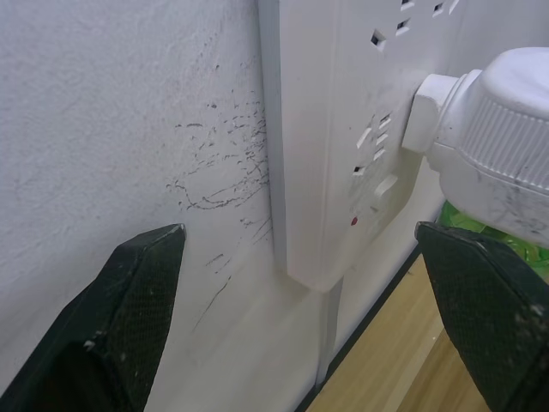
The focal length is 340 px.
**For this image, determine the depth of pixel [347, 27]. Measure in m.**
around 0.080 meters

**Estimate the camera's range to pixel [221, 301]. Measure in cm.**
around 13.4 centimeters

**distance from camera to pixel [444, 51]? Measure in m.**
around 0.129 meters

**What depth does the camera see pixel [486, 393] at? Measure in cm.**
around 6.8 centimeters

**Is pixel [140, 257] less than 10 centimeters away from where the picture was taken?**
yes

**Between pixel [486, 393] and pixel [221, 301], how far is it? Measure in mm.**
around 92 millimeters

